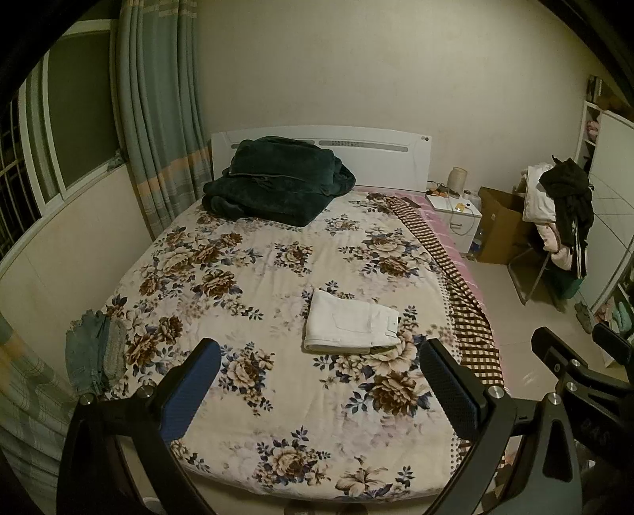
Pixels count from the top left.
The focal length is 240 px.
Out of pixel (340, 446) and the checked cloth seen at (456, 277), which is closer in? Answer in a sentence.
The nearer to the camera, of pixel (340, 446) and the checked cloth seen at (456, 277), is pixel (340, 446).
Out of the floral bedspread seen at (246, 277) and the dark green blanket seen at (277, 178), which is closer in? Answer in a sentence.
The nearer to the camera, of the floral bedspread seen at (246, 277) and the dark green blanket seen at (277, 178), is the floral bedspread.
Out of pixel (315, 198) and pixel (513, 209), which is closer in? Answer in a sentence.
The nearer to the camera, of pixel (315, 198) and pixel (513, 209), is pixel (315, 198).
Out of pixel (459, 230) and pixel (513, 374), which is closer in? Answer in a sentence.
The nearer to the camera, of pixel (459, 230) and pixel (513, 374), is pixel (513, 374).
